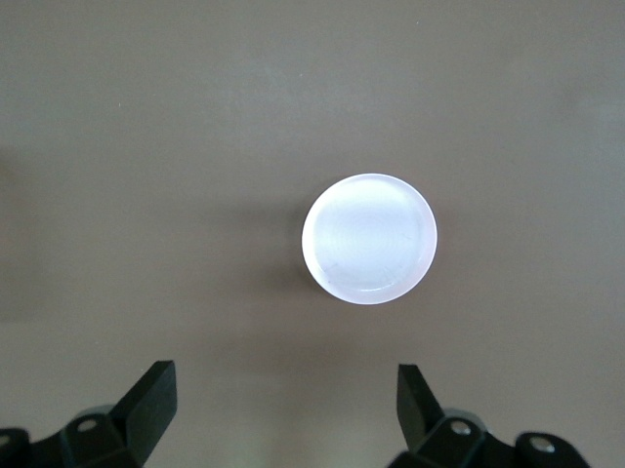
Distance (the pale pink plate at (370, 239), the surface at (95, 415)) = 0.445 meters.
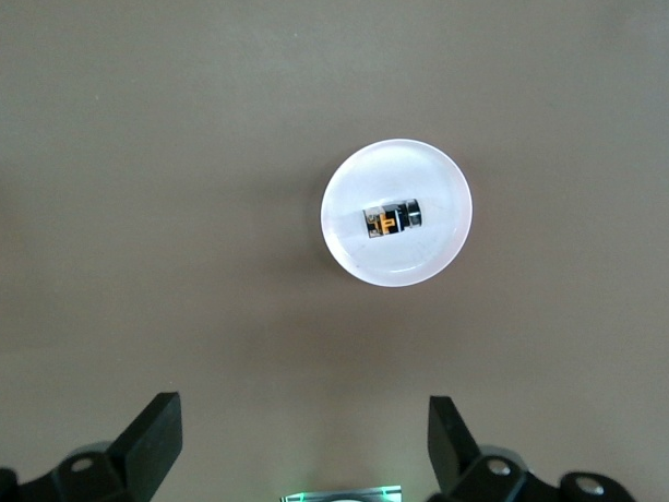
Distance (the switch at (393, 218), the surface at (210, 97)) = 0.256 meters.
